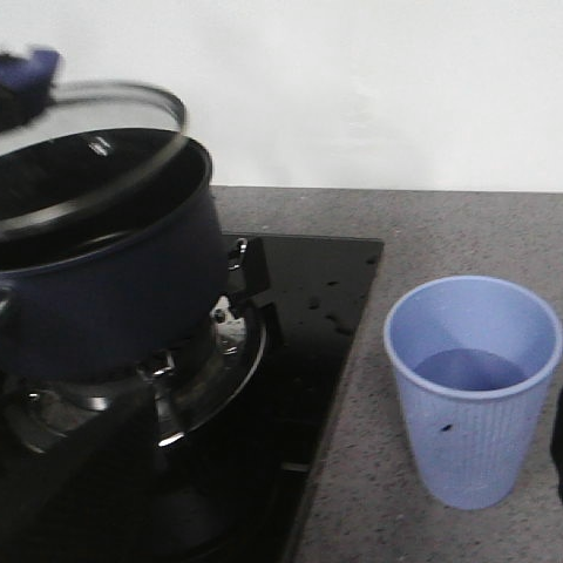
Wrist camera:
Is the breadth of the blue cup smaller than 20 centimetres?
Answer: yes
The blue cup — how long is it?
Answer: 11.8 centimetres
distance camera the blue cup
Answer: 32.1 centimetres
